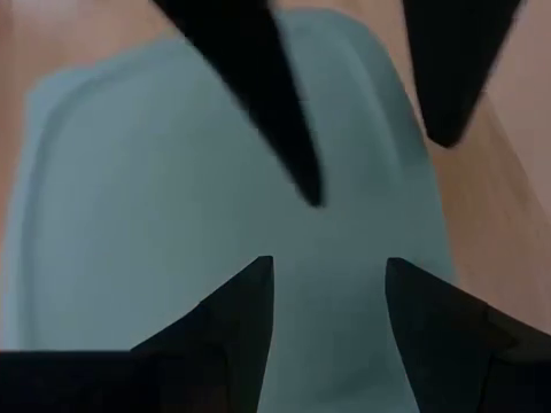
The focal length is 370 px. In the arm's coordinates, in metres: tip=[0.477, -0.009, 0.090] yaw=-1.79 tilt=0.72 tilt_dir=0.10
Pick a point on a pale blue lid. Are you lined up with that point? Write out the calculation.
Pale blue lid: pixel (216, 207)
Going straight down, the gripper lands at: (358, 297)
Gap right in the image ≈ -0.076 m
Gap up in the image ≈ 0.052 m
Image right, in the arm's axes = (cos(yaw), sin(yaw)) = (cos(-1.79), sin(-1.79)) = (-0.217, -0.976)
Image up, in the arm's axes = (-sin(yaw), cos(yaw)) = (0.976, -0.217)
Move = gap right × image right + gap up × image up = -0.076 × (-0.217, -0.976) + 0.052 × (0.976, -0.217) = (0.067, 0.063) m
New position = tip + move = (0.477, -0.009) + (0.067, 0.063) = (0.544, 0.054) m
Length of the move = √(0.067² + 0.063²) = 0.092 m
Lined up (within 0.02 m)? 0.092 ≥ 0.02, so no
